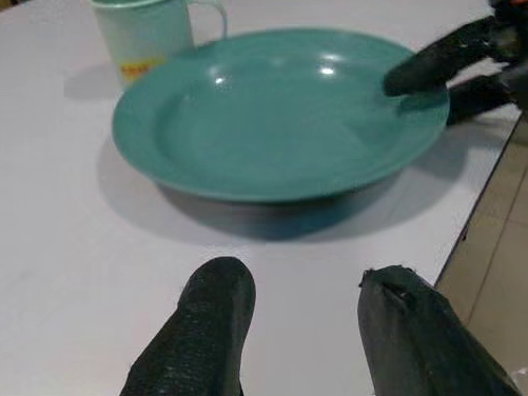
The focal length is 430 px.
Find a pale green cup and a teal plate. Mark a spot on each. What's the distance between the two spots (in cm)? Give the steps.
Pale green cup: at (144, 24), depth ≈ 33.7 cm
Teal plate: at (271, 116), depth ≈ 33.5 cm
Difference in the image plane ≈ 12.4 cm
Depth difference = 33.7 - 33.5 = 0.2 cm
Total distance = √(difference in the image plane² + depth difference²) = √(12.4² + 0.2²) = 12.4 cm
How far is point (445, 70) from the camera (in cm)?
26.9
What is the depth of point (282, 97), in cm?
35.1
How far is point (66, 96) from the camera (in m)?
0.398
